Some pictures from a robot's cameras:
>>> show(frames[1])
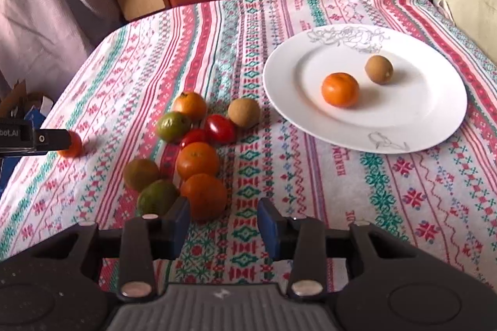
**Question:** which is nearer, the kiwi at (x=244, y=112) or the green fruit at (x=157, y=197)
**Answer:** The green fruit is closer.

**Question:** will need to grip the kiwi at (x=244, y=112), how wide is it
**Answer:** 30 mm or so.

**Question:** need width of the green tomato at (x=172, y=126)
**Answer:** It measures about 32 mm.

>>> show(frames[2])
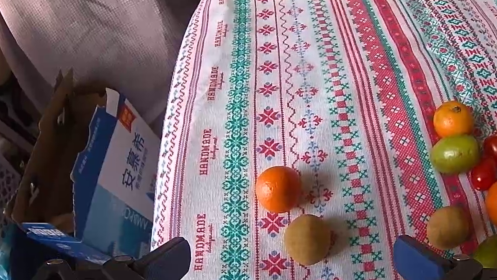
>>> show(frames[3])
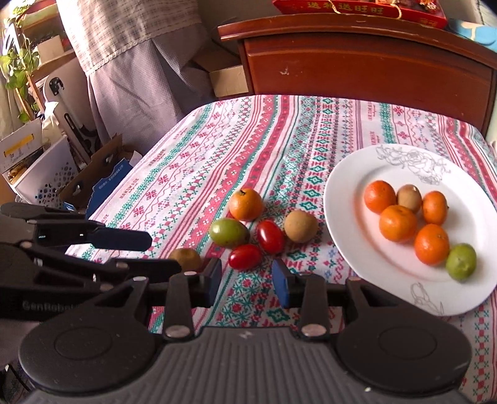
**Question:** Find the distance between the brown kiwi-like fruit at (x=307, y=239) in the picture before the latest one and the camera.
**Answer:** Close to 177 mm.

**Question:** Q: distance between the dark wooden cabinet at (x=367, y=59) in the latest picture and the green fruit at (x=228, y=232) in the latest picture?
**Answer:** roughly 326 mm

